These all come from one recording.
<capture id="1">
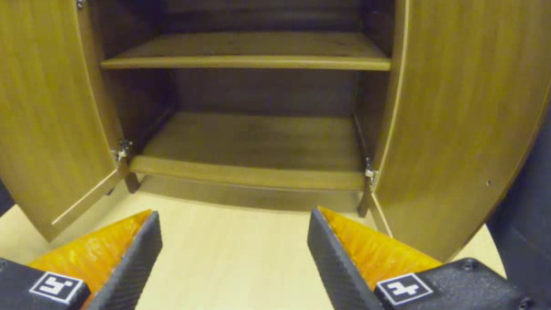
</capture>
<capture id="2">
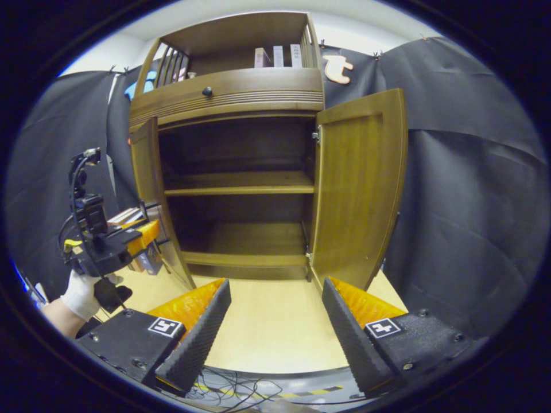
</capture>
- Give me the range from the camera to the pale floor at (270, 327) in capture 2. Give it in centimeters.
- The pale floor at (270, 327) in capture 2 sits about 42.3 cm away.
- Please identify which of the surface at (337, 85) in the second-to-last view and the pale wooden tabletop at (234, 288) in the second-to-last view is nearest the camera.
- The pale wooden tabletop at (234, 288) in the second-to-last view is in front.
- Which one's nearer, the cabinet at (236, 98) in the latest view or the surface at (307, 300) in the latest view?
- That's the cabinet at (236, 98) in the latest view.
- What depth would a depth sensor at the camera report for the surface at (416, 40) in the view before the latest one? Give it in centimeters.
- It's roughly 31.8 cm from the lens.
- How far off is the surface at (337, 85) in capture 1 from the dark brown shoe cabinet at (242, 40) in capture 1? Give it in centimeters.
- Best guess: 30.1 cm.
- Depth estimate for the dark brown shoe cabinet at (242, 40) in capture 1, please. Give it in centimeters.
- Close to 51.8 cm.
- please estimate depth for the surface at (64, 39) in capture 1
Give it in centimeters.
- The depth is 33.5 cm.
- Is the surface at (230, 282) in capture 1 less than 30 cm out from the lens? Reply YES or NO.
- NO
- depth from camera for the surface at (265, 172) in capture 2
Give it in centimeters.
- Its depth is about 64.5 cm.
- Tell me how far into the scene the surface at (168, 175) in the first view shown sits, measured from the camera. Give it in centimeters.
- The surface at (168, 175) in the first view shown sits about 57.7 cm away.
